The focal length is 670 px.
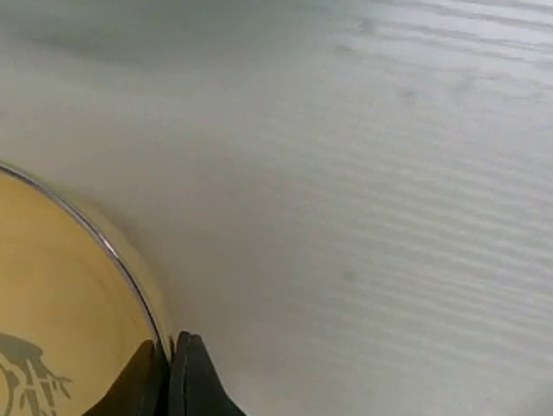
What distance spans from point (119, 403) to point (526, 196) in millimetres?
106

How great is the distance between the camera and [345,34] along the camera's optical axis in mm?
160

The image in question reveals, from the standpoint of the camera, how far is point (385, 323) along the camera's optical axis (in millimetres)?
166

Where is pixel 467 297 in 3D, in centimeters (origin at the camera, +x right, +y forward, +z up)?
(4.5, 16.4, -2.2)

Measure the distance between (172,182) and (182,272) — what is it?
23mm

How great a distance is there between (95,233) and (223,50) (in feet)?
0.176

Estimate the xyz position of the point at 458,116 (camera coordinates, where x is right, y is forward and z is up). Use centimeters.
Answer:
(4.1, 15.9, 2.0)

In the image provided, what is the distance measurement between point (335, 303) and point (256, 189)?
1.34 inches

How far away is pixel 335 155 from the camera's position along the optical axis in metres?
0.163

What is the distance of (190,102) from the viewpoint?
165mm

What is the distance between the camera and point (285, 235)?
0.166 m

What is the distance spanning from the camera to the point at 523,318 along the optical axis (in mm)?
163

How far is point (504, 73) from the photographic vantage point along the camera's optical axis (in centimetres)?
15.7

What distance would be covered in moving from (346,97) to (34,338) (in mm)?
99

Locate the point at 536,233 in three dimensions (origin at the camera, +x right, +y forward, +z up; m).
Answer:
(0.059, 0.161, -0.006)

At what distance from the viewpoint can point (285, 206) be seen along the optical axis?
0.165 meters

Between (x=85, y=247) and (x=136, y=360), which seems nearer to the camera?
(x=136, y=360)

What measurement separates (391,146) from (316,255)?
0.102 ft

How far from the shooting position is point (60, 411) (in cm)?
16.9

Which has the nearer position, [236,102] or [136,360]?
[136,360]
